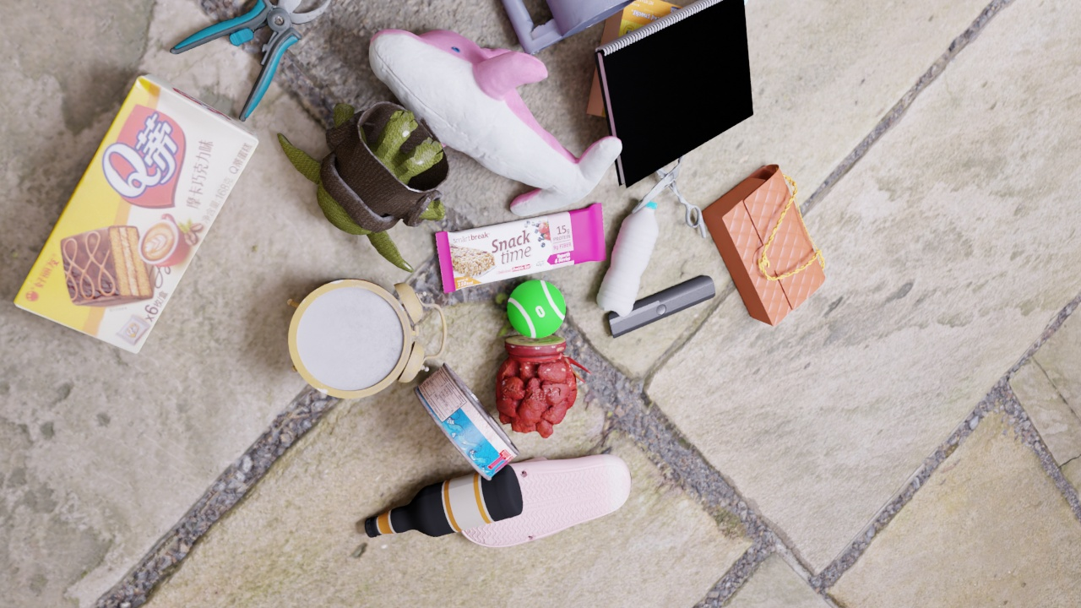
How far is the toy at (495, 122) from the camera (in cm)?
77.4
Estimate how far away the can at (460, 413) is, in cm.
84.0
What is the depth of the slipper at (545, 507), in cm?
94.9
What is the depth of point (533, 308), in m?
0.835
